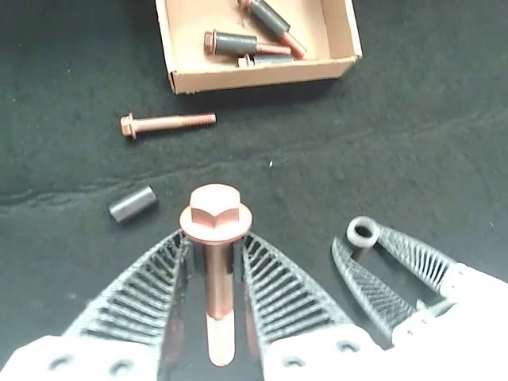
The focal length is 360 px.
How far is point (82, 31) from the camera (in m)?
0.299
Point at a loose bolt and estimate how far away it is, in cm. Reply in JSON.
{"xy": [167, 122], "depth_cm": 29.0}
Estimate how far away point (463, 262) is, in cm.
32.4
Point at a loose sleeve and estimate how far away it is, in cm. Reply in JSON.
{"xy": [132, 203], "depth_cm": 27.2}
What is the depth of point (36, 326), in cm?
26.2
